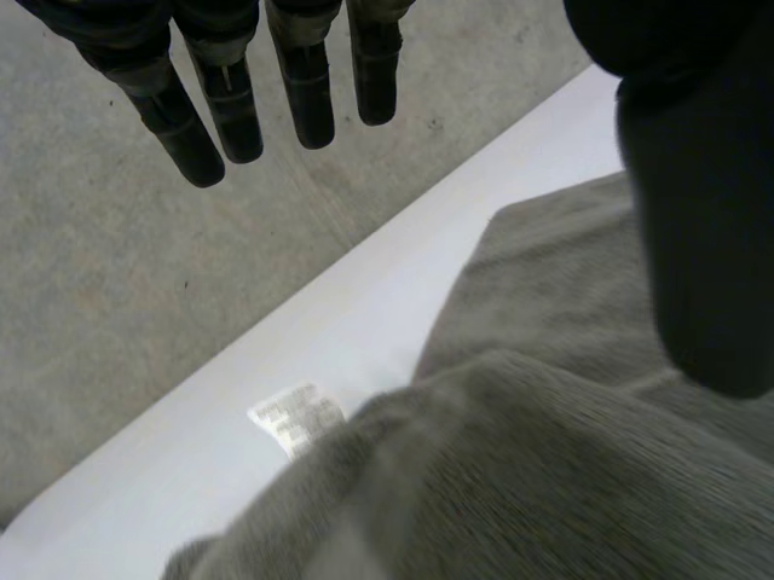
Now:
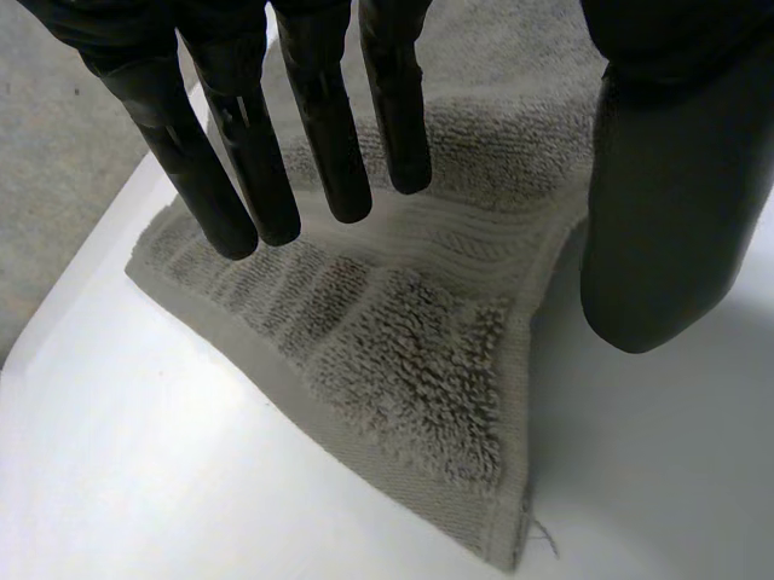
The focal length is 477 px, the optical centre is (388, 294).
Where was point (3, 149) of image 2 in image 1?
[103, 322]
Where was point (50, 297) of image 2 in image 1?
[82, 467]
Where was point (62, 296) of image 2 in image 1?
[91, 478]
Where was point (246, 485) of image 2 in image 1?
out of view
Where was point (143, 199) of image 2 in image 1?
[202, 412]
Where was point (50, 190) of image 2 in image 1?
[127, 364]
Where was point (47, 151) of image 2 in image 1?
[140, 330]
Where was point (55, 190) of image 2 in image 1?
[131, 364]
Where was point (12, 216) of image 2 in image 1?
[84, 381]
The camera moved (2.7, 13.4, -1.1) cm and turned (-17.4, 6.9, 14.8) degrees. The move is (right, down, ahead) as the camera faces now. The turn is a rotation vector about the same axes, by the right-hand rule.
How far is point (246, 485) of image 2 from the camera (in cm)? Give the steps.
In image 1: out of view, so can't triangulate
Depth ≈ 21.2 cm
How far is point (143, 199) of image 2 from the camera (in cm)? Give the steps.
In image 1: (202, 412)
Lens distortion: small
With the camera's turn undone = (202, 412) rotated by (17.4, -6.9, -14.8) degrees = (161, 320)
Parallax in y = 320 - 199 = 121 px
Pixels from centre = 320 - 294 = 26 px
Depth = (focal length · move down - pixels from centre · move ahead) / parallax = (477 · 13.4 - 26 · (-1.1)) / 121 = (6391.8 - (-28.6)) / 121 = 6420.4 / 121 = 53.1 cm
